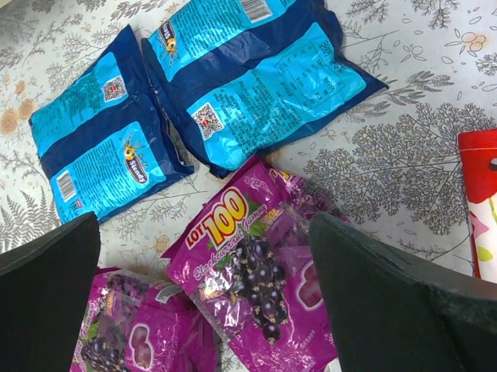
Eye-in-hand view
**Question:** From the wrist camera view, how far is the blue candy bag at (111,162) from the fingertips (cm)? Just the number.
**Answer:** 26.9

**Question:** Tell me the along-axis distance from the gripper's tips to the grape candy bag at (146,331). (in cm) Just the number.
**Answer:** 1.6

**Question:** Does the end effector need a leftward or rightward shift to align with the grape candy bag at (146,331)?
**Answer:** left

